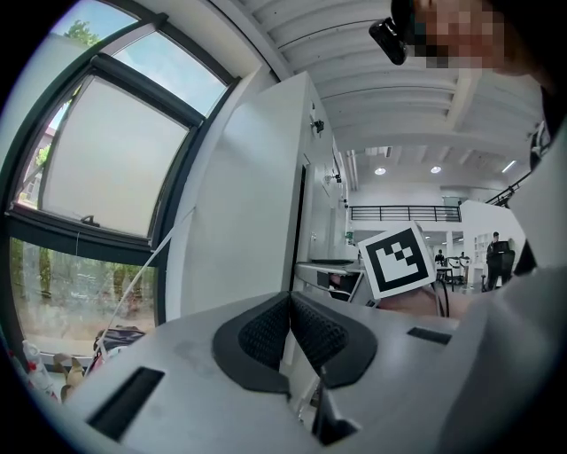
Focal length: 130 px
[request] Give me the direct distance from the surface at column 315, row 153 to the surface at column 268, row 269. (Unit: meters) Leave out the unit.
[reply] 0.33
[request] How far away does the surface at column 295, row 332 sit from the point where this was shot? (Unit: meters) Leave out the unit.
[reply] 0.09
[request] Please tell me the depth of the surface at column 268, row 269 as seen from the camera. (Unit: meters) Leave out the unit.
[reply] 0.22
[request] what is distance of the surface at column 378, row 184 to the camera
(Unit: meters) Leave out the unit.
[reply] 5.68
